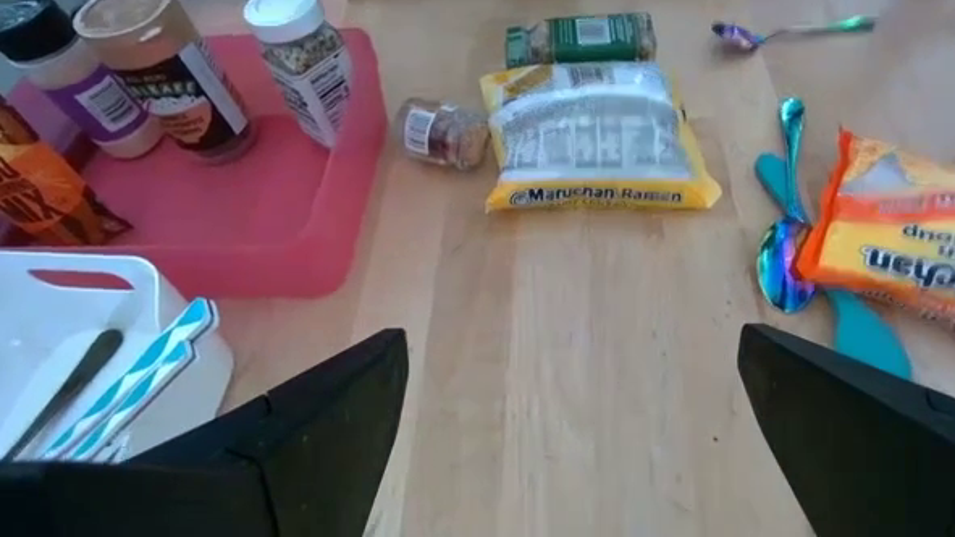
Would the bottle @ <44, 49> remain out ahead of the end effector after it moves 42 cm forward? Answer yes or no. No.
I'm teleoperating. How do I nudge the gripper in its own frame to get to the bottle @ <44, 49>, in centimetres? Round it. Go 32 cm left, 6 cm up and 26 cm forward.
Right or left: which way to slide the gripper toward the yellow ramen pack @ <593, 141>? Right.
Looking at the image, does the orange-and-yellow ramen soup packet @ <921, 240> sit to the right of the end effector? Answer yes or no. Yes.
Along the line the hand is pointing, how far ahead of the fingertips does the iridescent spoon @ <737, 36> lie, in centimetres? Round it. Approx. 34 cm.
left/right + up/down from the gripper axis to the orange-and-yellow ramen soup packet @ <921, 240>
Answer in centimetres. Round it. Go 20 cm right and 3 cm down.
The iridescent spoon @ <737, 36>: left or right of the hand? Right, I think.
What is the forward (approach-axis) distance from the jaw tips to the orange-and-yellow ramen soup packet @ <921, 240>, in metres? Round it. 0.16 m forward.
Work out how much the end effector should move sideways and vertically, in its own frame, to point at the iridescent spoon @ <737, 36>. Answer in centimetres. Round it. It's 16 cm right and 7 cm up.
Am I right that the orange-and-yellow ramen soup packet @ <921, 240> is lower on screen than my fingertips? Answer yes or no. No.
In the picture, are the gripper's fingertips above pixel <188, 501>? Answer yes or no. Yes.
